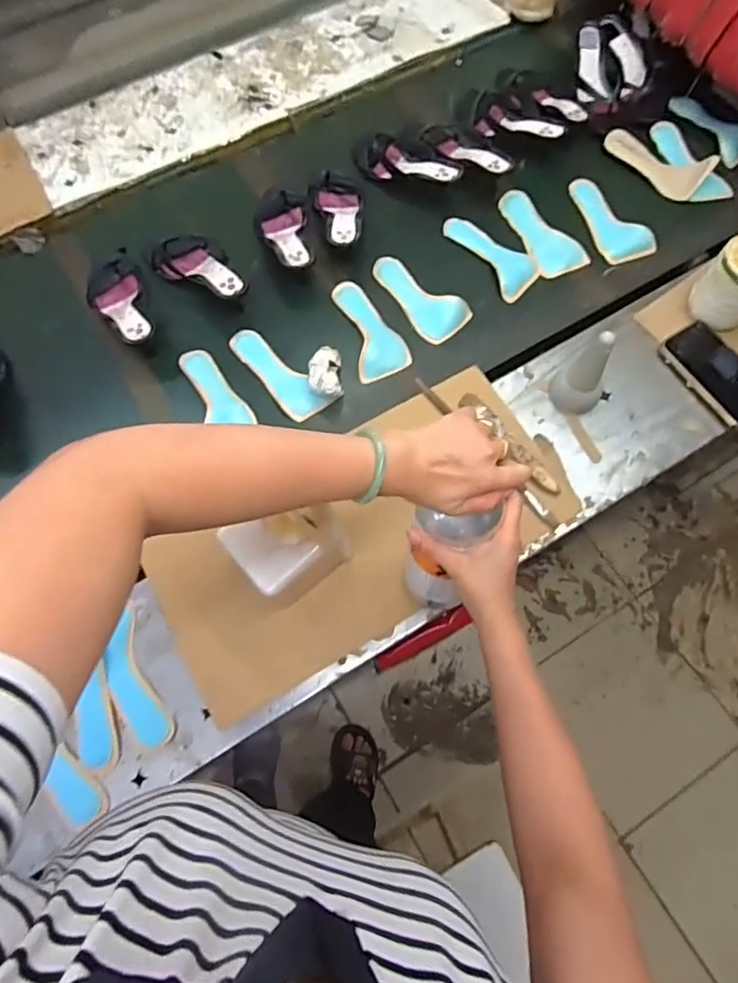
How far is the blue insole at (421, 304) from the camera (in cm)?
86.8
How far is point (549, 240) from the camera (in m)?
0.912
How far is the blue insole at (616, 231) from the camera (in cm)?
89.9
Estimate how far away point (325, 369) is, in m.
0.761
